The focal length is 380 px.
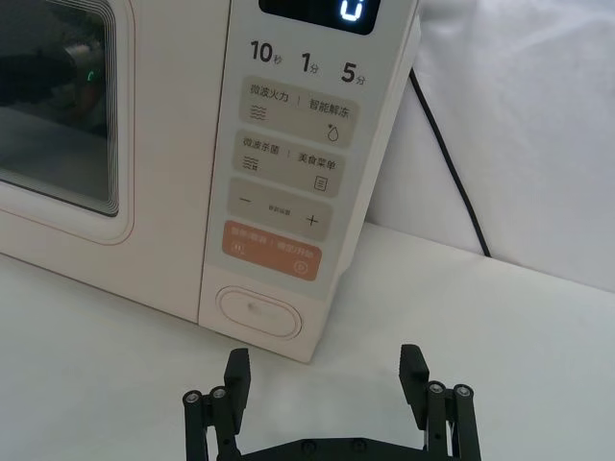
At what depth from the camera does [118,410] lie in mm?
206

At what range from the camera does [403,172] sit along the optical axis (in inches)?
19.20

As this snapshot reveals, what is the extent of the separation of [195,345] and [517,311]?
31.8cm

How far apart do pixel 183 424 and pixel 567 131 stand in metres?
0.458

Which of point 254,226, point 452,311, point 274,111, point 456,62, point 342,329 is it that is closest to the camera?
point 274,111

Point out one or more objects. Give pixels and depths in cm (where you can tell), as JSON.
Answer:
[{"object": "orange key", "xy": [271, 250], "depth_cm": 21.9}, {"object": "button", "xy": [258, 313], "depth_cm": 24.1}, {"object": "black power cord", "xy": [450, 163]}]

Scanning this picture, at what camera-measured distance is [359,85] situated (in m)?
0.172

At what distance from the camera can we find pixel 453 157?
1.508 ft

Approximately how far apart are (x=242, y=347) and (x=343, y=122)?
171 mm

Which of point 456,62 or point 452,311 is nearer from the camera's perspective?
point 452,311

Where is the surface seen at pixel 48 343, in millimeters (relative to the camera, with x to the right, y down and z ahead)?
(-165, 67, 236)

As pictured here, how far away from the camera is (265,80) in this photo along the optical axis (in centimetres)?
18.1

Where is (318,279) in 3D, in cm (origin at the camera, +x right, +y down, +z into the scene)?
(0.5, 2.5, 22.0)

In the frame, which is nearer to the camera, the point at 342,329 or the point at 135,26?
the point at 135,26

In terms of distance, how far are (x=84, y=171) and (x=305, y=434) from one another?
20.9 centimetres

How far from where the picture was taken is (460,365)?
0.296 m

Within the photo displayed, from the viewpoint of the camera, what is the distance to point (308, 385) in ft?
0.817

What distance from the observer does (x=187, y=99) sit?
19.6cm
